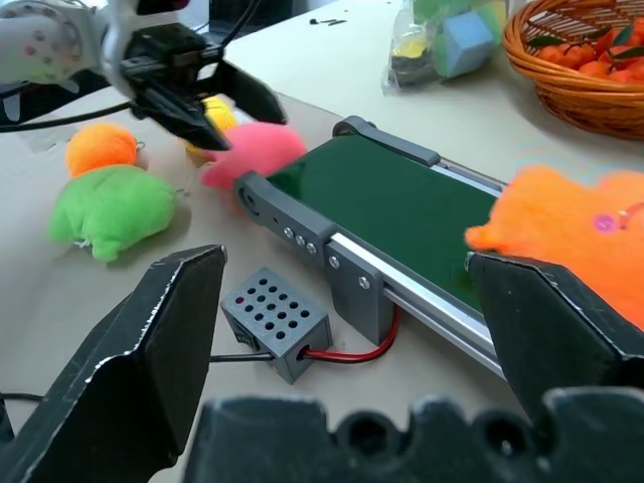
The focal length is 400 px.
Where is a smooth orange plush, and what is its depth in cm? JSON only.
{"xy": [100, 147], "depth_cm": 39.4}
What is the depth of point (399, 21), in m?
0.463
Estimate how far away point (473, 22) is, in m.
0.434
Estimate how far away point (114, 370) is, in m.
0.057
